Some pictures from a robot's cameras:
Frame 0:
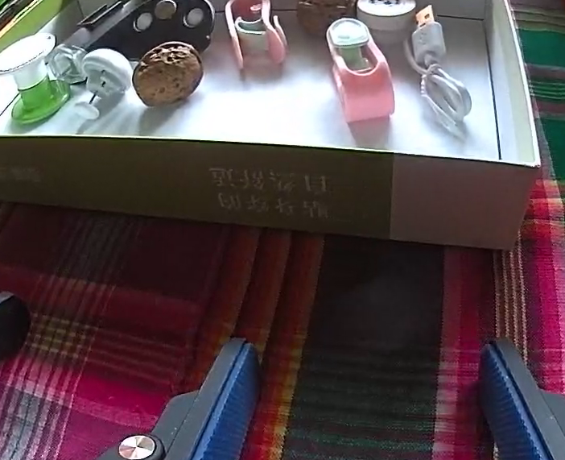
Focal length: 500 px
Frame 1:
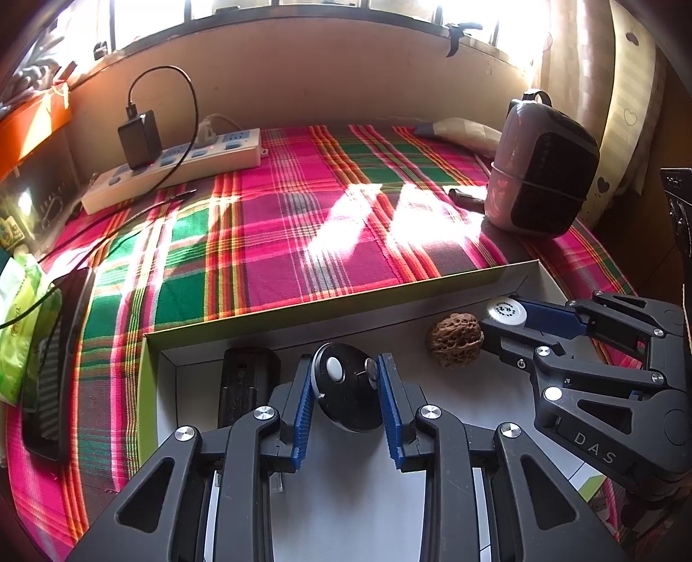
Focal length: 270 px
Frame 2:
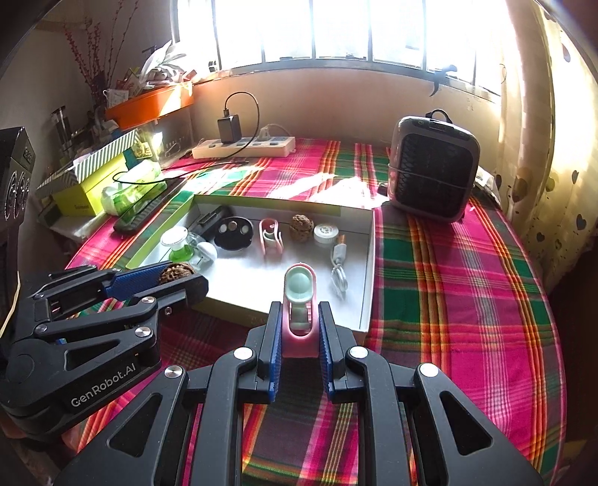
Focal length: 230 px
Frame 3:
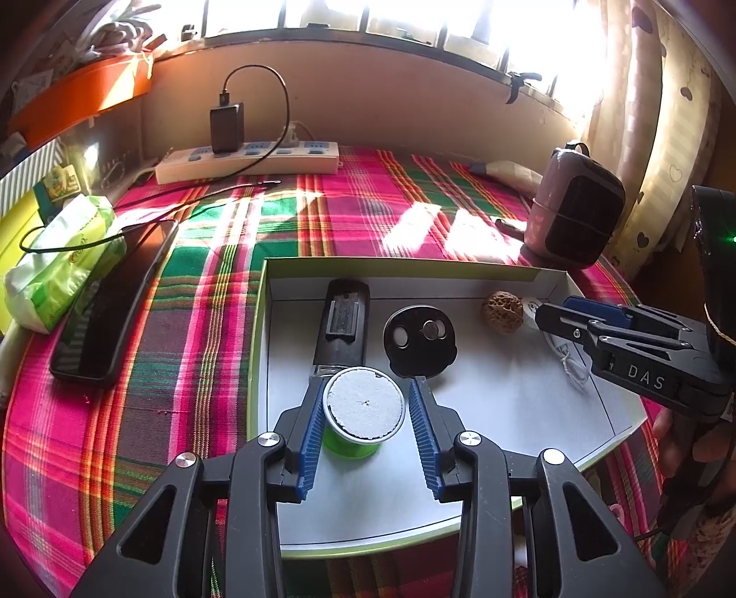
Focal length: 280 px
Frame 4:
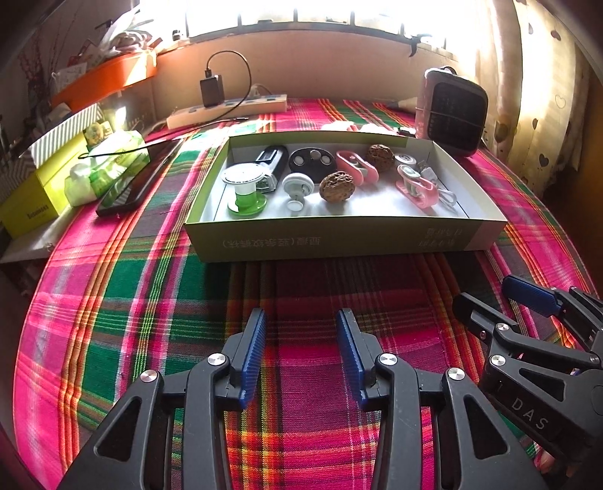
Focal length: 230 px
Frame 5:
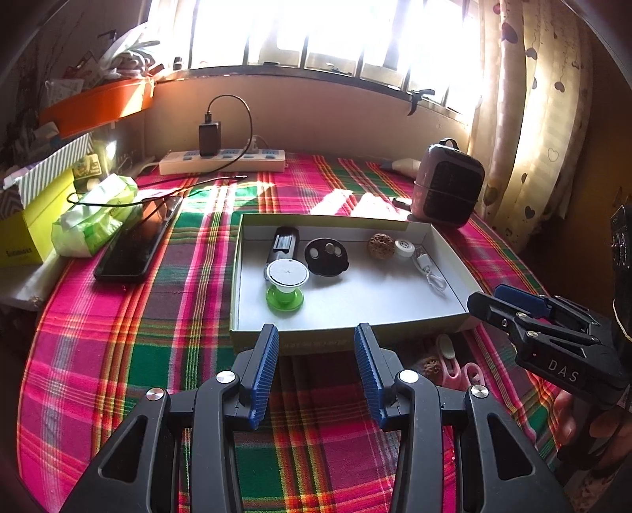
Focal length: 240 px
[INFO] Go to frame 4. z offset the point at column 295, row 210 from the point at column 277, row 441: 97 mm
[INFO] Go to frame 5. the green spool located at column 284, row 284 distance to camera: 184 mm
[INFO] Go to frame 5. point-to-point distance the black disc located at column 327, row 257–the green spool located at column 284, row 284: 72 mm
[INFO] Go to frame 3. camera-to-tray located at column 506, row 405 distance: 152 mm
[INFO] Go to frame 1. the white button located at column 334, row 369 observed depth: 103 mm
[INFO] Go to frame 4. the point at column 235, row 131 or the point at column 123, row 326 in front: The point at column 123, row 326
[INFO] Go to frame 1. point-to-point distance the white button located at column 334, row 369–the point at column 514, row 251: 201 mm
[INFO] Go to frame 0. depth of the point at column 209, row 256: 154 mm
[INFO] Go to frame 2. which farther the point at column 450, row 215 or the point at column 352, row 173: The point at column 352, row 173
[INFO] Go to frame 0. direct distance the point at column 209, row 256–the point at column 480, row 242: 82 mm
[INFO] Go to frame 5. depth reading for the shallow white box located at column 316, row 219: 266 mm
